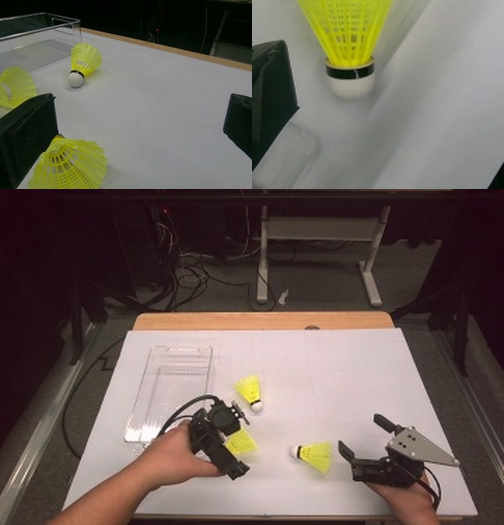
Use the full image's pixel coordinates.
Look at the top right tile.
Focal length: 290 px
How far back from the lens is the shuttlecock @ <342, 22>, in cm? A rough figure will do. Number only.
14
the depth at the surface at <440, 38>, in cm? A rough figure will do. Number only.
17
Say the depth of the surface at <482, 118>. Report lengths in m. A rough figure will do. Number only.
0.18
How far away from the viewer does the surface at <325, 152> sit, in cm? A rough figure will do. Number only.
18
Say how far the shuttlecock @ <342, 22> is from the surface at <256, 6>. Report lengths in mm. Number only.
60
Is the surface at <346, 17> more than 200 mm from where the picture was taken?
no
